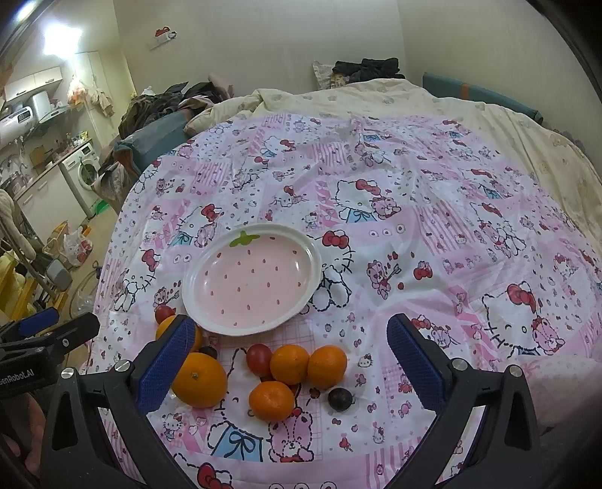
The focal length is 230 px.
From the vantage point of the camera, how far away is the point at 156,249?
15.16 inches

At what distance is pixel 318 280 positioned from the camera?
28.1 centimetres

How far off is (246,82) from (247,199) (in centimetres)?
134.8

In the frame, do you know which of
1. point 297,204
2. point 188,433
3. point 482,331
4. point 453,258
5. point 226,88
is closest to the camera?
point 188,433

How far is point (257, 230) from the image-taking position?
15.04 inches

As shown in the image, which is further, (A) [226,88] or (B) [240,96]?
(B) [240,96]

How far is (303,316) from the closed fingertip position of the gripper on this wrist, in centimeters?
15.0

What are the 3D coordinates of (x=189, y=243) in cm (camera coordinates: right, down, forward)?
(-18.6, -1.4, 39.5)

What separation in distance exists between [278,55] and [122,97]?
254.8 cm

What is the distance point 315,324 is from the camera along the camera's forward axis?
10.30 inches

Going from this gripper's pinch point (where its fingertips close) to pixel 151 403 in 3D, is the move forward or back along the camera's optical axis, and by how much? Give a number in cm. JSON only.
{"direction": "back", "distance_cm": 7.0}

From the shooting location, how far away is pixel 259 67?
120.6cm

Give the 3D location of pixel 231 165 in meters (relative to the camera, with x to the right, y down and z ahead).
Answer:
(-0.166, -0.233, 0.594)

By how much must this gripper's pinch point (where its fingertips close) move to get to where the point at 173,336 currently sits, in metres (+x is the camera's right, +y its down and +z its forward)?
(-0.053, 0.001, -0.041)

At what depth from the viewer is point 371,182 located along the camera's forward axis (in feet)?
1.42

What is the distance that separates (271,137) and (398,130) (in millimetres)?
399

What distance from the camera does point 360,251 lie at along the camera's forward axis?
31.4cm

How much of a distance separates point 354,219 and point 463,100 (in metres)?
0.95

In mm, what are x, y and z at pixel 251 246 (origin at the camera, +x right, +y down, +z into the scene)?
(-66, -7, 378)

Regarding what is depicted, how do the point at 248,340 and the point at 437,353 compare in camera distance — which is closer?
the point at 437,353

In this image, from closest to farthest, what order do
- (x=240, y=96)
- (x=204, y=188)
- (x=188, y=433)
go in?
(x=188, y=433)
(x=204, y=188)
(x=240, y=96)

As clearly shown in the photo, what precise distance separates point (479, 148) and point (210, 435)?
888 mm

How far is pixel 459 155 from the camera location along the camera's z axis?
1.568 ft

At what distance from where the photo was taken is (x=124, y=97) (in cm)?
207.0

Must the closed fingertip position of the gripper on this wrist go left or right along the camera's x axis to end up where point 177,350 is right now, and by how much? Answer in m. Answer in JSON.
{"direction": "left", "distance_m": 0.053}

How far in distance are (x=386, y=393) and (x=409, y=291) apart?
13.8 centimetres

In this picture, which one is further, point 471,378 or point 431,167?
point 431,167
